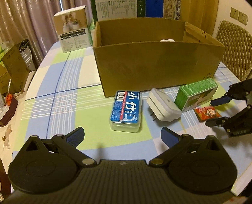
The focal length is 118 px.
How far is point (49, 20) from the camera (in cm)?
96.1
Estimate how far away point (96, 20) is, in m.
0.36
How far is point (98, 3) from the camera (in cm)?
30.4
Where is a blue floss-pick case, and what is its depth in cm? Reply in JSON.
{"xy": [126, 109], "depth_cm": 21.5}
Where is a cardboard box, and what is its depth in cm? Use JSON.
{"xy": [157, 69], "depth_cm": 23.3}
